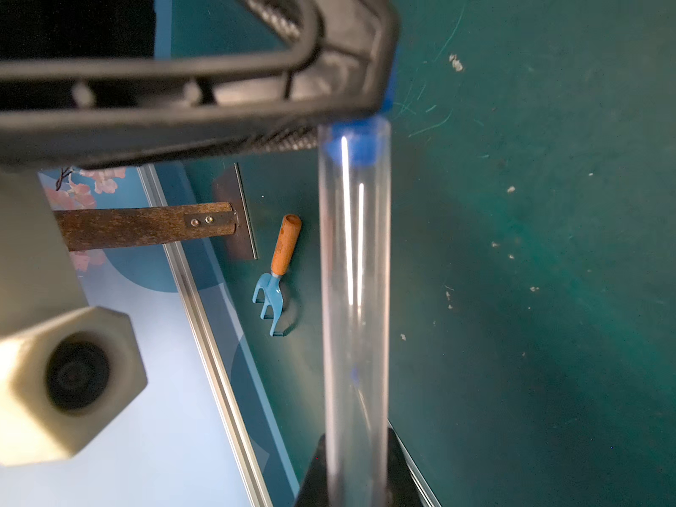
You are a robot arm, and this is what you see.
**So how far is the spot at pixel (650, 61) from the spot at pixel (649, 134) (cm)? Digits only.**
2.6

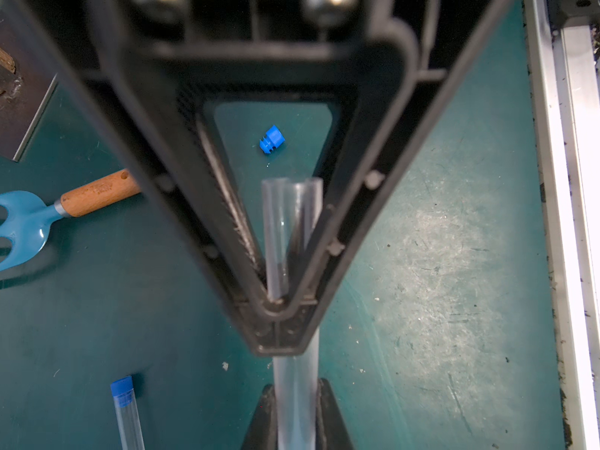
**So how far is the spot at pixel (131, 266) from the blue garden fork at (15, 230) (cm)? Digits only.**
10.1

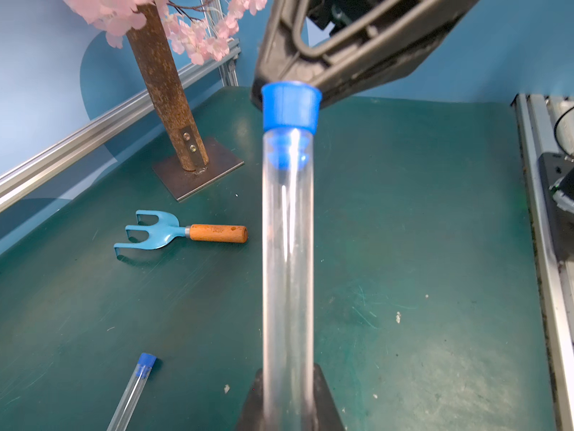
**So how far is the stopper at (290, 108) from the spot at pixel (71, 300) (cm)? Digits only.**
38.3

